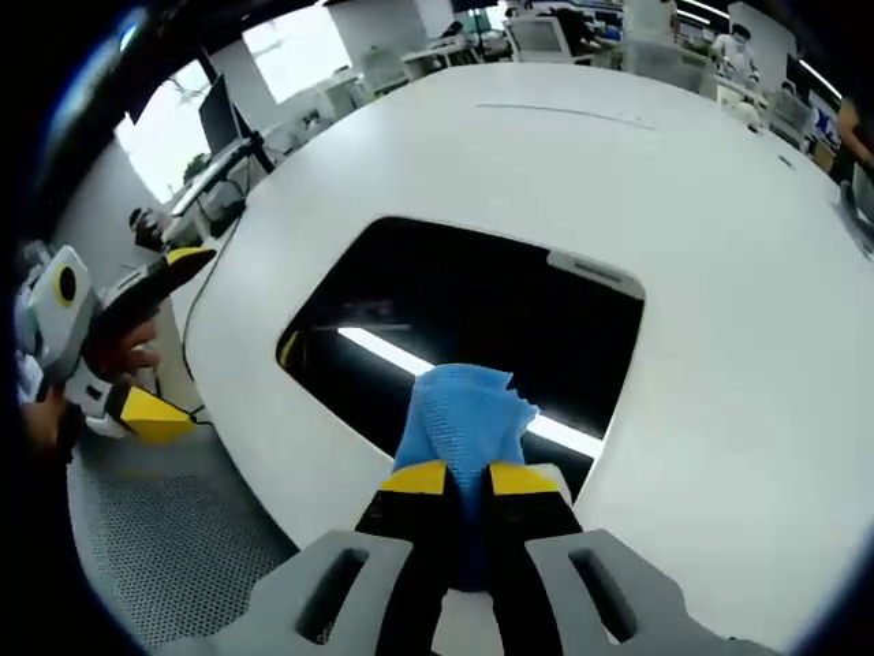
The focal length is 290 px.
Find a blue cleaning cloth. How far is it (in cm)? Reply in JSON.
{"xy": [466, 420], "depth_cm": 10.4}
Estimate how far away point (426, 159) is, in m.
0.295
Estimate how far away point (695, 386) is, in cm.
11.8
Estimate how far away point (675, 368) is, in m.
0.127
